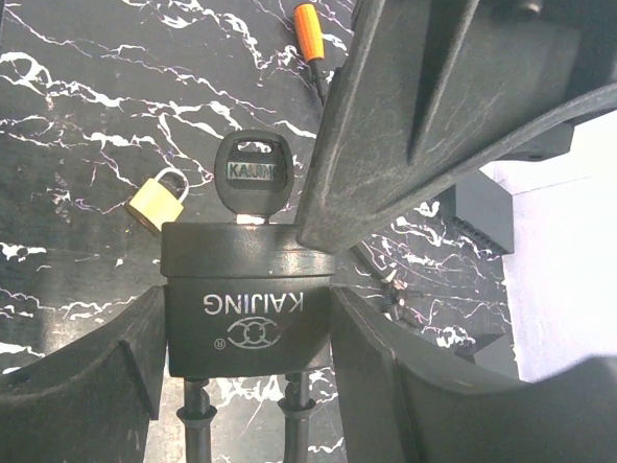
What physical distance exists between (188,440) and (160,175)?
257 millimetres

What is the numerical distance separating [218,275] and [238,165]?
0.119 ft

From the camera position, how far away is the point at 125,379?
8.9 centimetres

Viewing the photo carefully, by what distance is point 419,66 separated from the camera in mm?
124

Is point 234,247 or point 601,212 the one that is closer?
point 234,247

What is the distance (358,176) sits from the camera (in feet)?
0.413

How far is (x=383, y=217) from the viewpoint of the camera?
13.0cm

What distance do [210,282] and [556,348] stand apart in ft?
2.204

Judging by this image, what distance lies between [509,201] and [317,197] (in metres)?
0.690

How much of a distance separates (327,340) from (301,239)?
0.035 m

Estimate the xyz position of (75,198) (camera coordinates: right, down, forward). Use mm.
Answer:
(-170, -24, 313)

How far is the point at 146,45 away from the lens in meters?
0.381

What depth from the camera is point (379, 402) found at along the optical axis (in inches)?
3.59

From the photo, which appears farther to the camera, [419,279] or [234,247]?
[419,279]

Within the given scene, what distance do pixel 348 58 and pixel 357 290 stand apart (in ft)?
1.282

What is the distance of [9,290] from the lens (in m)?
0.271

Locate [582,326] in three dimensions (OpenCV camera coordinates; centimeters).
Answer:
(36.7, 12.9, 65.1)

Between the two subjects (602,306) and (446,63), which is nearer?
(446,63)

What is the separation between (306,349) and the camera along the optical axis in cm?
14.1

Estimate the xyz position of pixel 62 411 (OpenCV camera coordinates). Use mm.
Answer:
(-34, 25, 59)

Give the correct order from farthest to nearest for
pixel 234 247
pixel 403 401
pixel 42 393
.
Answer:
pixel 234 247 > pixel 403 401 > pixel 42 393

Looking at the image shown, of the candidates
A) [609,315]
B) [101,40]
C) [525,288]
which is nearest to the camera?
[101,40]

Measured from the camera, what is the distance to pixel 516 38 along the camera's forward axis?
12.3 centimetres
